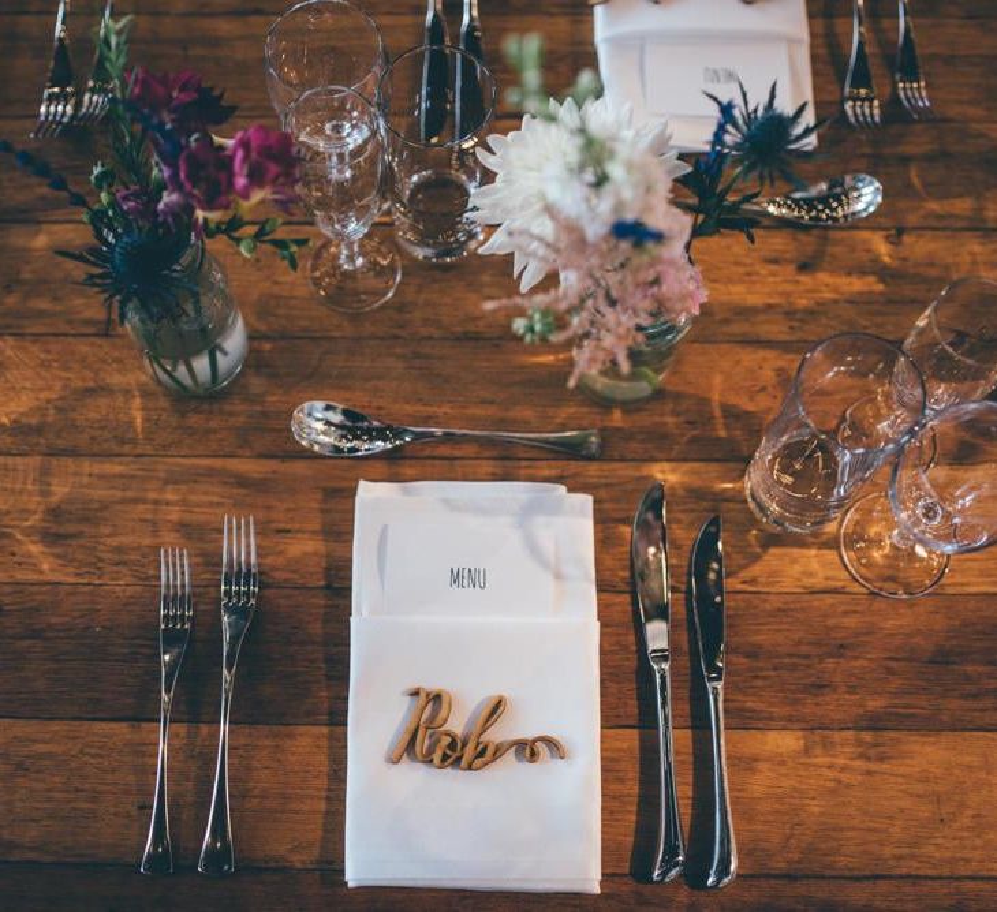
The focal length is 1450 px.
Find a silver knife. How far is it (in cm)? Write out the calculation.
Location: (660, 662)
Edges: (649, 488), (671, 878)
Span in pixels = sqrt((671 - 649)**2 + (878 - 488)**2) = 391 px
Real span ~ 23.7 cm
Depth = focal length * real span / span in pixels = 1450 * 23.7 / 391 = 87.9 cm
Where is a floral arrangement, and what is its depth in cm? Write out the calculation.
Location: (616, 210)
Edges: (488, 303), (805, 107)
Span in pixels = sqrt((805 - 488)**2 + (303 - 107)**2) = 373 px
Real span ~ 18.7 cm
Depth = focal length * real span / span in pixels = 1450 * 18.7 / 373 = 72.7 cm
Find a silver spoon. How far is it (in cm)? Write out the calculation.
Location: (387, 437)
Edges: (291, 426), (600, 445)
Span in pixels = sqrt((600 - 291)**2 + (445 - 426)**2) = 310 px
Real span ~ 19.5 cm
Depth = focal length * real span / span in pixels = 1450 * 19.5 / 310 = 91.2 cm
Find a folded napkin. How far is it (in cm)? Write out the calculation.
Location: (473, 646)
Edges: (469, 482), (477, 888)
Span in pixels = sqrt((477 - 469)**2 + (888 - 482)**2) = 406 px
Real span ~ 24.0 cm
Depth = focal length * real span / span in pixels = 1450 * 24.0 / 406 = 85.7 cm
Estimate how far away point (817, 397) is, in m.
0.91
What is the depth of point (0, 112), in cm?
99.7
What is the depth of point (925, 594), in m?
0.90
